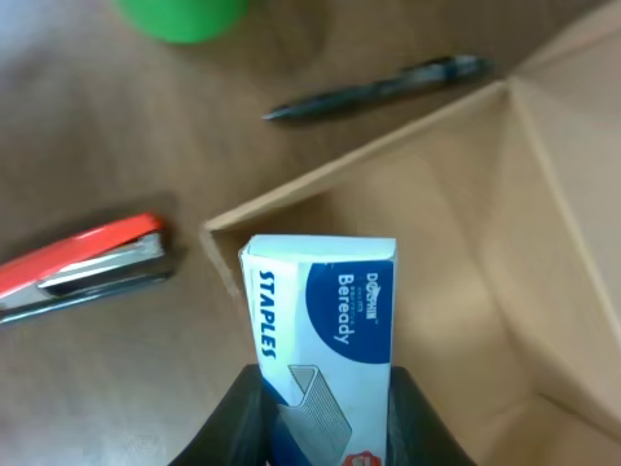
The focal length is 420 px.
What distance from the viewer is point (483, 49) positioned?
0.889 feet

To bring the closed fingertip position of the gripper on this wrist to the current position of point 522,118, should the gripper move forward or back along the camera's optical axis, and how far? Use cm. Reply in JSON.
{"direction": "forward", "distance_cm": 7.8}

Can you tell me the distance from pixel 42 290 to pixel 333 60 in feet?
0.708

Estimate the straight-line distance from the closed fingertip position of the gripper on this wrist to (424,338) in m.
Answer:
0.191

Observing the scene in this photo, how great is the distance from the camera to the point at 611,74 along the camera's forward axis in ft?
0.643

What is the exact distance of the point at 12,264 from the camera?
229 mm

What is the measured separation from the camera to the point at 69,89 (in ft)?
0.821

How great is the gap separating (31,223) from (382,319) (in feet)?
0.811

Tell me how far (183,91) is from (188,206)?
2.74 inches

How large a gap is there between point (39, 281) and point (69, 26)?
0.149 m

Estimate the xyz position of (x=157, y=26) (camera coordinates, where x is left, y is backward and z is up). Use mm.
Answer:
(87, -242, 118)

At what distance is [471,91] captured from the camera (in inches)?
10.67

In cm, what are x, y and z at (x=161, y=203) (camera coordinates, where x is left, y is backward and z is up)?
(8.9, -25.5, 1.8)

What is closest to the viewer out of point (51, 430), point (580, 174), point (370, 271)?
point (370, 271)

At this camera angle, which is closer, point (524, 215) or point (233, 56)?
point (524, 215)

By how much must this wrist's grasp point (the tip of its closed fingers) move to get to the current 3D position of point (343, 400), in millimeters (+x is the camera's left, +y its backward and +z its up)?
(-3, 15, 2)

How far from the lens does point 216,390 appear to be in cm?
25.9

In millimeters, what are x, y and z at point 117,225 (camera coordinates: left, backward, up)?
(106, -234, 4)

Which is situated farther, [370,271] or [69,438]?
[69,438]

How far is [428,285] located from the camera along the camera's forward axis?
10.60 inches

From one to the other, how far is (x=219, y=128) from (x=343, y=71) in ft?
0.280

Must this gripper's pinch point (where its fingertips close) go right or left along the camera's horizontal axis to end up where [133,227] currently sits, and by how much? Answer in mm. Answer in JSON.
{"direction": "left", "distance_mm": 101}

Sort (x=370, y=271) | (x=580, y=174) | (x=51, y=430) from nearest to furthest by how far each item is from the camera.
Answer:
1. (x=370, y=271)
2. (x=580, y=174)
3. (x=51, y=430)

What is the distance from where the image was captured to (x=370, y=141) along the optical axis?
10.44 inches

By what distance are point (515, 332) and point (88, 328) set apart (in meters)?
0.264

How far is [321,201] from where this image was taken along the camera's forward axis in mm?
263

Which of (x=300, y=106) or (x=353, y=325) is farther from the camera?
(x=300, y=106)
